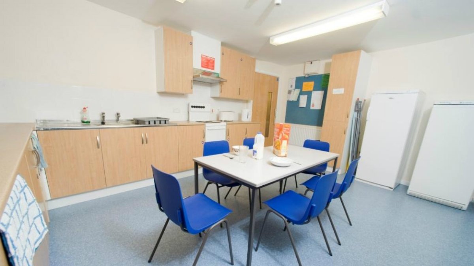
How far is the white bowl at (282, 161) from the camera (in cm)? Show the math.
Endpoints: (269, 161), (292, 163)
True size ≈ 23.3 cm
Apparent size = √((292 - 269)² + (163 - 161)²) = 23 px
Focal length ≈ 170 px
Distance = focal length · true size / apparent size = 170 · 23.3 / 23 = 172.2 cm
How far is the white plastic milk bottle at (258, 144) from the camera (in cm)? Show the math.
Endpoints: (259, 131), (257, 159)
True size ≈ 29.0 cm
Apparent size = √((259 - 257)² + (159 - 131)²) = 28 px
Distance = focal length · true size / apparent size = 170 · 29.0 / 28 = 176.1 cm
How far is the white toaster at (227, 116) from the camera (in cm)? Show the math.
Endpoints: (218, 116), (235, 116)
True size ≈ 38.4 cm
Apparent size = 235 - 218 = 17 px
Distance = focal length · true size / apparent size = 170 · 38.4 / 17 = 384.0 cm
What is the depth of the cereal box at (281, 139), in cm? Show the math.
Endpoints: (283, 123), (280, 156)
True size ≈ 38.3 cm
Apparent size = √((283 - 280)² + (156 - 123)²) = 33 px
Distance = focal length · true size / apparent size = 170 · 38.3 / 33 = 197.3 cm
